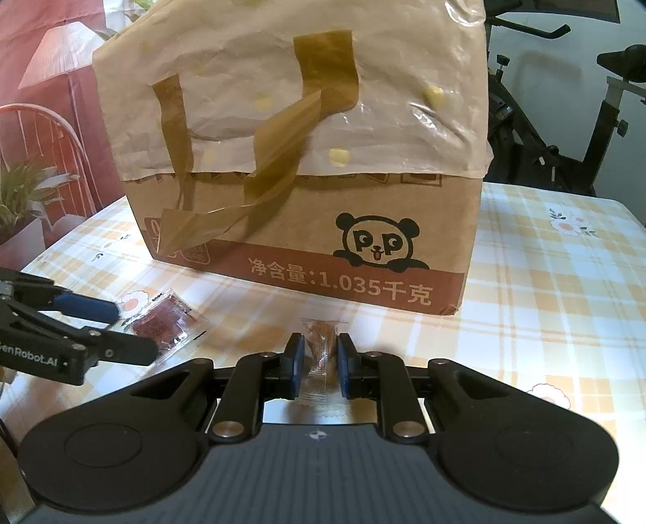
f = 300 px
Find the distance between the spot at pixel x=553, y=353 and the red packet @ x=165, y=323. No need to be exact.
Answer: 26 cm
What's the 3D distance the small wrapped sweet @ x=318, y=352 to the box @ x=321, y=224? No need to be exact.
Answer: 7 cm
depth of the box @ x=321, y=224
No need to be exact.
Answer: 18 cm
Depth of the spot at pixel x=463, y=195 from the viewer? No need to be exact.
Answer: 13 cm
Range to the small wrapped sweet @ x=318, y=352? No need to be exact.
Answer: 13 cm
